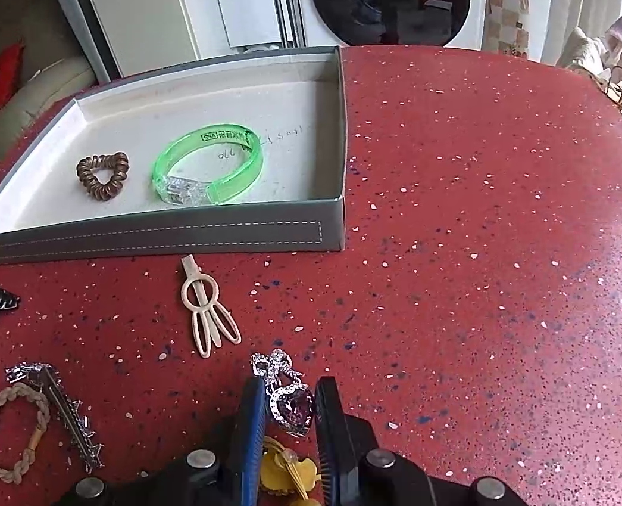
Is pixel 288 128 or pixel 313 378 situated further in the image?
pixel 288 128

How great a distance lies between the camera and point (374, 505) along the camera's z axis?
0.201 feet

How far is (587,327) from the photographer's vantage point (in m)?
0.15

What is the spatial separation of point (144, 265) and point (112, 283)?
0.02m

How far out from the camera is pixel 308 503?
4.31 inches

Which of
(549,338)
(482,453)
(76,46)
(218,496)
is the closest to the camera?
(218,496)

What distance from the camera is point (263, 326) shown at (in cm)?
16.7

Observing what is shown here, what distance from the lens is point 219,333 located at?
16.5 centimetres

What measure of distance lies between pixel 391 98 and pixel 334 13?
95.3cm

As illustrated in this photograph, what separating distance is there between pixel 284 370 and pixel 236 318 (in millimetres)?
47

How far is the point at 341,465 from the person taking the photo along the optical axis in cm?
7.0

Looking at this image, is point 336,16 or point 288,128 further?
point 336,16

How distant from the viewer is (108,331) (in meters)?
0.17

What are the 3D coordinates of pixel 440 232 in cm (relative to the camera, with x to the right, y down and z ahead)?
(7.2, -1.3, 19.4)

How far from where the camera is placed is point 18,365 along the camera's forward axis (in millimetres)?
151

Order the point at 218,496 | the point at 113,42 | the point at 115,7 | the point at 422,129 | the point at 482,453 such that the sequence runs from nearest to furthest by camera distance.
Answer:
the point at 218,496 → the point at 482,453 → the point at 422,129 → the point at 115,7 → the point at 113,42

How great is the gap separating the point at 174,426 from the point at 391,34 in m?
1.25

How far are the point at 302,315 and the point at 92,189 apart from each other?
0.18 meters

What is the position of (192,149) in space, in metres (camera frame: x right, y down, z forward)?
(-0.086, -0.079, 0.255)

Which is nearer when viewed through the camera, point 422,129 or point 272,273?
point 272,273

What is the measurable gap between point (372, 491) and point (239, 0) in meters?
1.33

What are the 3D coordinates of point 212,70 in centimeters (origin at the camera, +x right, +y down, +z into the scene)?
(-9.0, -17.8, 31.2)

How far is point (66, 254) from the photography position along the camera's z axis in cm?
20.4
